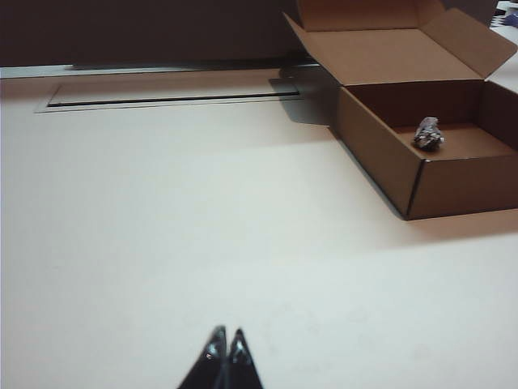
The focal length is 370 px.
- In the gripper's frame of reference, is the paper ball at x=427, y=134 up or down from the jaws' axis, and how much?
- Down: 70 mm.
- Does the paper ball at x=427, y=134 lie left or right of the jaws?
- Right.
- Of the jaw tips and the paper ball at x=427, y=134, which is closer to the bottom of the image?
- The jaw tips.
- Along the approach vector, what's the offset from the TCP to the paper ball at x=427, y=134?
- 357 mm.
